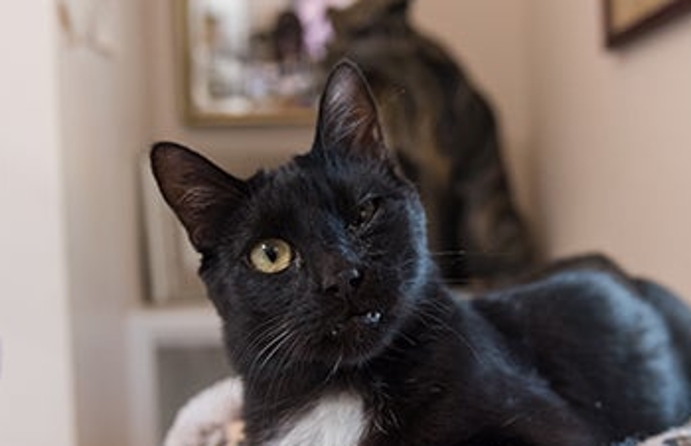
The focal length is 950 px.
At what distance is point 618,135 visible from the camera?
1.51 metres

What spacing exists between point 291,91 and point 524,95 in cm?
51

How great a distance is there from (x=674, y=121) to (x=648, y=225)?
19cm

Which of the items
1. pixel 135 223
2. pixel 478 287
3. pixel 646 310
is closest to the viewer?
pixel 646 310

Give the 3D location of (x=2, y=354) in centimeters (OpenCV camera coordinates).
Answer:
(-46, 18, 127)

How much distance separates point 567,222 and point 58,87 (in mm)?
949

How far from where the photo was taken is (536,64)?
2.02m

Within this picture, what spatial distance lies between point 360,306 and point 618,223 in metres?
0.98

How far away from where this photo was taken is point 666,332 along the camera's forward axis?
95 cm

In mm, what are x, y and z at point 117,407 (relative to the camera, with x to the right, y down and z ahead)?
(-377, 306, 1570)

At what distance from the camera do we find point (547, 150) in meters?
1.93

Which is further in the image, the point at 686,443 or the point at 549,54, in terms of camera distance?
the point at 549,54

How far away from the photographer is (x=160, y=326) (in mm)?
1668

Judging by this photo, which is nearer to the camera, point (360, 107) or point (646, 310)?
point (360, 107)

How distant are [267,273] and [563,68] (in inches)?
49.2

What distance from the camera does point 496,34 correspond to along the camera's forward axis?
210 cm

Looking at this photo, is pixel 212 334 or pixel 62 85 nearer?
pixel 62 85

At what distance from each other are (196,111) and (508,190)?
717 mm

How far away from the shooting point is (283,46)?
2.02 metres

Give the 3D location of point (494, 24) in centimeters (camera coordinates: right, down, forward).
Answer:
(33, -43, 210)

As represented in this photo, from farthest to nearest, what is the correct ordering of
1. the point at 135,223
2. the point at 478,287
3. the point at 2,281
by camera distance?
the point at 135,223, the point at 478,287, the point at 2,281

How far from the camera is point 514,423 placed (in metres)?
0.68

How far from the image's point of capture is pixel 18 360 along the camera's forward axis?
50.2 inches
